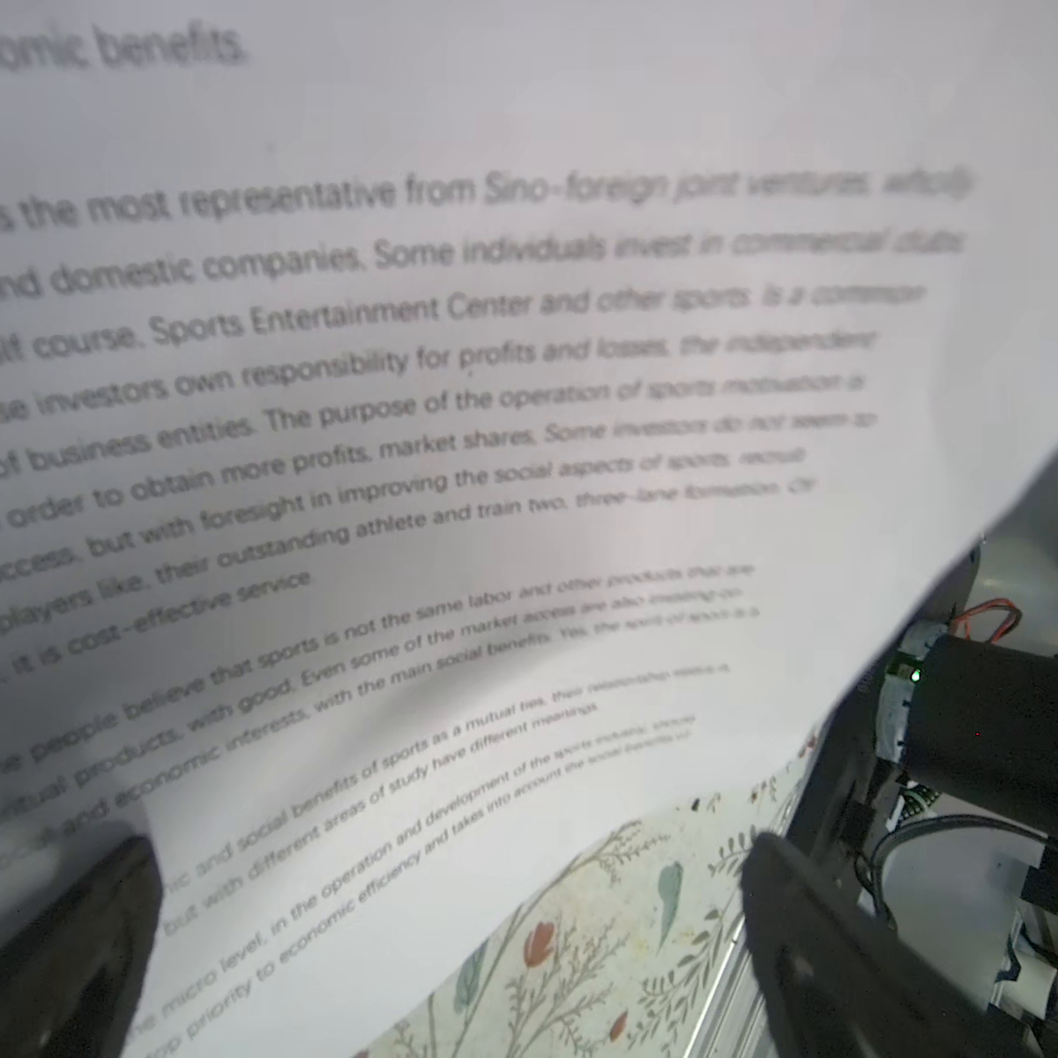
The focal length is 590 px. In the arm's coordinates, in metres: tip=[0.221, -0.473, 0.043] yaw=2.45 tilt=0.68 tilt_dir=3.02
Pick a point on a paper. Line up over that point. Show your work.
Paper: pixel (238, 413)
Where the gripper would land: (352, 781)
Gap right in the picture ≈ -0.026 m
Gap up in the picture ≈ 0.066 m
Picture right, in the arm's axes = (cos(yaw), sin(yaw)) = (cos(2.45), sin(2.45)) = (-0.770, 0.638)
Picture up, in the arm's axes = (-sin(yaw), cos(yaw)) = (-0.638, -0.770)
Move = gap right * picture right + gap up * picture up = -0.026 * (-0.770, 0.638) + 0.066 * (-0.638, -0.770) = (-0.022, -0.067) m
Goal = tip + move = (0.221, -0.473) + (-0.022, -0.067) = (0.199, -0.540) m
Length of the move = sqrt((-0.022)^2 + (-0.067)^2) = 0.071 m
Lined up to begin with (within 0.02 m)? 0.071 >= 0.02, so no
